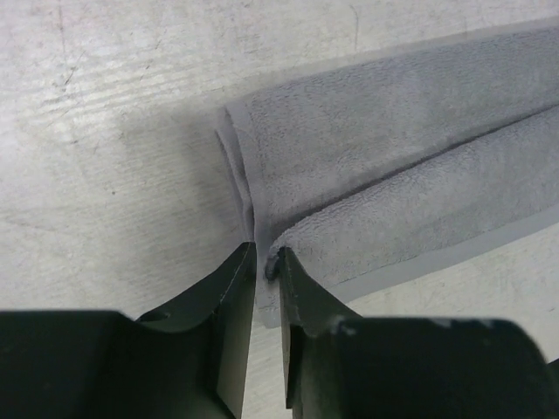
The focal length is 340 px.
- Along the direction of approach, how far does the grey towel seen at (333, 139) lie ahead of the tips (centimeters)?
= 4.9
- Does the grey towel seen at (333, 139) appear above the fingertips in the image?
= yes
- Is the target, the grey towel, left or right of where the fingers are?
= right
